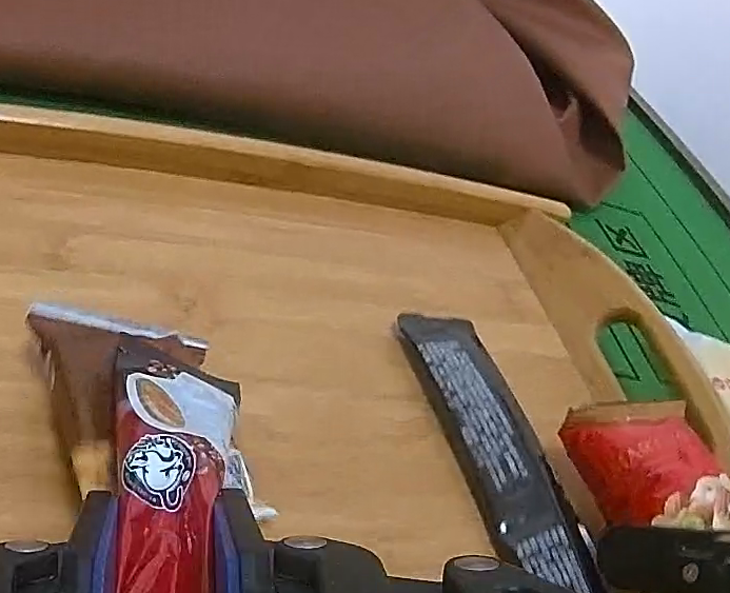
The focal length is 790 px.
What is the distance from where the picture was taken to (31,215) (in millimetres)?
258

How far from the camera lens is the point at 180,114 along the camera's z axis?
0.358 m

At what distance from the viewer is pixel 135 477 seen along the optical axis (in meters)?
0.145

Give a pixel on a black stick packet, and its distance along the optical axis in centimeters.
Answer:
(487, 431), 25.6 centimeters

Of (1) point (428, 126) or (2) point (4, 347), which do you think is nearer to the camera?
(2) point (4, 347)

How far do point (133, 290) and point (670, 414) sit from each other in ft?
0.615

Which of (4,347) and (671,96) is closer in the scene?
(4,347)

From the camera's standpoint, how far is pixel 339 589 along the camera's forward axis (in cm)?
9.3

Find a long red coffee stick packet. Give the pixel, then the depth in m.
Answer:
[171, 499], 0.142 m

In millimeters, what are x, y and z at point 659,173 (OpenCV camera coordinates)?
(247, -99, 612)

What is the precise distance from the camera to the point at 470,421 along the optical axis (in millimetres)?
259

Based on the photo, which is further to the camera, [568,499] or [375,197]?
[375,197]

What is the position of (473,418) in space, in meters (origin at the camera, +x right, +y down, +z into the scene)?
(0.037, 0.040, 0.260)

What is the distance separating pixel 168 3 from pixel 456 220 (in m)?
0.176

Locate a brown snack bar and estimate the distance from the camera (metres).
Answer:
(76, 373), 0.193 metres

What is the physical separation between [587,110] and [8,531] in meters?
0.441

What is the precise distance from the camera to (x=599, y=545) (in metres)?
0.223

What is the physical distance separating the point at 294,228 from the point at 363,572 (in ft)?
0.748

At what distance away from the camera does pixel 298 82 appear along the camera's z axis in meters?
0.369

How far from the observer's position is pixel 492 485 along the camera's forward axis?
0.244 metres

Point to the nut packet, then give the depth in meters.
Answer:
(655, 473), 0.231 meters
